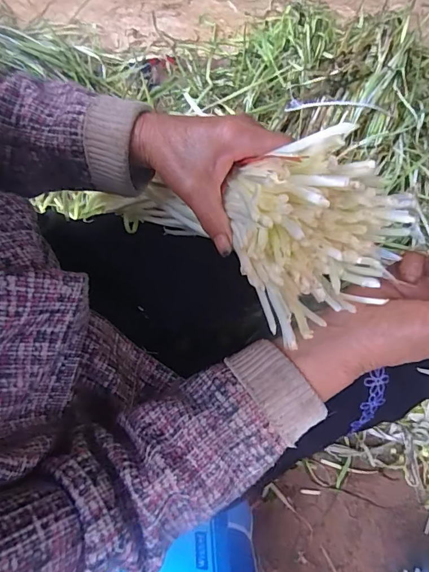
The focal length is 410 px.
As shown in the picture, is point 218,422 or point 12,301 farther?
point 218,422

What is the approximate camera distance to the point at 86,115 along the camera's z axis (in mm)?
316

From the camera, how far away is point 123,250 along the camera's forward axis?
0.817m

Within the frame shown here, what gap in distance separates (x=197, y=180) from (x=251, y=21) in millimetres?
988

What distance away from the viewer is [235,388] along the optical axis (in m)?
0.288

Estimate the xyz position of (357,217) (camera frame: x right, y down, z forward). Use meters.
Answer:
(0.087, -0.042, 0.254)

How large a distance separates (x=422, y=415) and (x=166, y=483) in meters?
0.576

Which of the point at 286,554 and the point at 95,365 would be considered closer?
the point at 95,365

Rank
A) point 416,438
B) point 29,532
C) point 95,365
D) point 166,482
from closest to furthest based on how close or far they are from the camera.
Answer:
1. point 29,532
2. point 166,482
3. point 95,365
4. point 416,438

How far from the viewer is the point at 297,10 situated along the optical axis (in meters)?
1.026

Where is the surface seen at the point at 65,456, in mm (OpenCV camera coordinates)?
(-95, 109, 264)

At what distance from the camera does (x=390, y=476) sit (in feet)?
2.148

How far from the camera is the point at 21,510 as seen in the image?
0.218 m

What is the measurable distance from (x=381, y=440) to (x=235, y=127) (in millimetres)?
585

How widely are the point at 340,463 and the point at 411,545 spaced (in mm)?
147

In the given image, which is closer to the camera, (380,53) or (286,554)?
(286,554)

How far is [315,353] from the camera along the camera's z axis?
0.287 meters

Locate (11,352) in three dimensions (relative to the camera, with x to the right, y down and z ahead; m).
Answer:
(-0.116, 0.038, 0.237)

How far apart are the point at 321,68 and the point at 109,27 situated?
614 mm

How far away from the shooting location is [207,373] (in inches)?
12.41

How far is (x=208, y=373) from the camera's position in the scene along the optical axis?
12.36 inches

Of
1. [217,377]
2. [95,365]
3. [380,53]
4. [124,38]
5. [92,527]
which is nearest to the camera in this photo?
[92,527]

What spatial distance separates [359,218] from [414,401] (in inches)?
16.84
